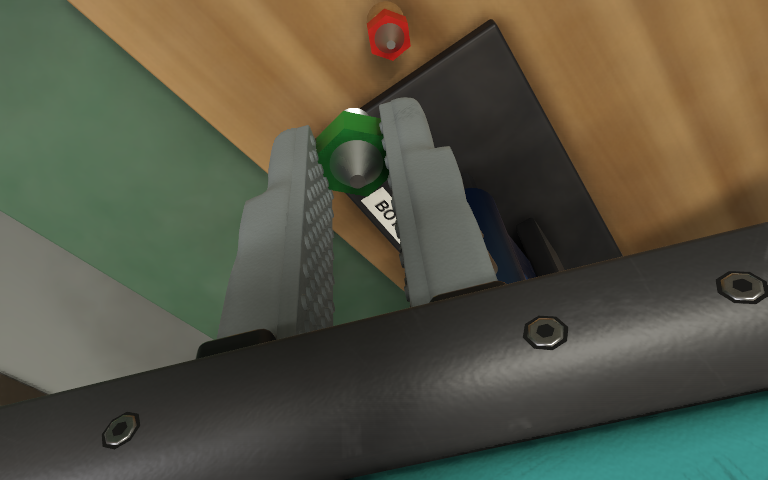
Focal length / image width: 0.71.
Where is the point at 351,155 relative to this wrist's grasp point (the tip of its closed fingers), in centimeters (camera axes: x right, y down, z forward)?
(0.0, 0.4, -1.1)

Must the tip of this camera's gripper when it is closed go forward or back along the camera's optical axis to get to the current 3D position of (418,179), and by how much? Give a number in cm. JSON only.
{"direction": "back", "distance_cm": 4.0}

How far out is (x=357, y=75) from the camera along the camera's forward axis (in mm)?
295

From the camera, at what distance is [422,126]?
12.9 centimetres

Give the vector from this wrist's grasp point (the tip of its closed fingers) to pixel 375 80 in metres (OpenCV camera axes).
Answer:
(0.004, -0.060, 0.147)

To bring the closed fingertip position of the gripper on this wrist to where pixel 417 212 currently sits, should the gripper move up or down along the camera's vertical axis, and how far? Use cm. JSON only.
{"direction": "down", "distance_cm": 2.1}

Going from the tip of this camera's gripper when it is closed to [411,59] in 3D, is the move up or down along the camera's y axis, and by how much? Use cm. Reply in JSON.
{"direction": "up", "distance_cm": 7.0}

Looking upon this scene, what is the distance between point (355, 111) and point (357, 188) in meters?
0.03

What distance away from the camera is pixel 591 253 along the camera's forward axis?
14.66 inches

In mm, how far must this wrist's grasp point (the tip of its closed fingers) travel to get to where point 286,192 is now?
36

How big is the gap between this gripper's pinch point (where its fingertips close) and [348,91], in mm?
160

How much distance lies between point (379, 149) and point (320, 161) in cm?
1.6

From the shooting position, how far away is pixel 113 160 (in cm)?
32.9

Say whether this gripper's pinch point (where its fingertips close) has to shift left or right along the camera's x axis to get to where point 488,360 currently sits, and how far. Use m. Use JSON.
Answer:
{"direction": "right", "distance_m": 0.019}

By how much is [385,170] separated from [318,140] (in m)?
0.02

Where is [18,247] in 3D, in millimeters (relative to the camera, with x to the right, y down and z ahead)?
(-334, 7, 505)

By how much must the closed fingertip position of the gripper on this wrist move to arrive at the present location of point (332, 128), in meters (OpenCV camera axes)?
(-0.005, -0.003, -0.006)

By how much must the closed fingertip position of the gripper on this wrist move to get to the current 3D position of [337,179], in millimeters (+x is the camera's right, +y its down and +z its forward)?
(-4, 10, -4)

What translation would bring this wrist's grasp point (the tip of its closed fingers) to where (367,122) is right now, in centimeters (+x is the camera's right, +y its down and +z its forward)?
(0.4, -0.5, -0.6)

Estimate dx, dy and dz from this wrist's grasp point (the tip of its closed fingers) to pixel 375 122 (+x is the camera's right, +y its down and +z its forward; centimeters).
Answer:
(0.6, -0.5, -0.5)
